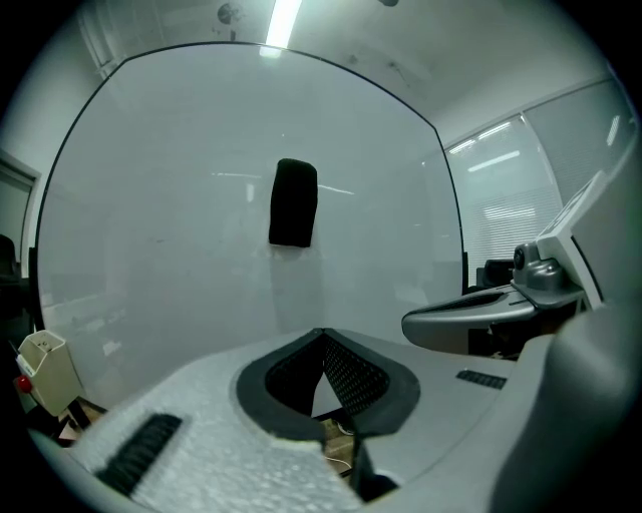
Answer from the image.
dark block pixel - [294, 202]
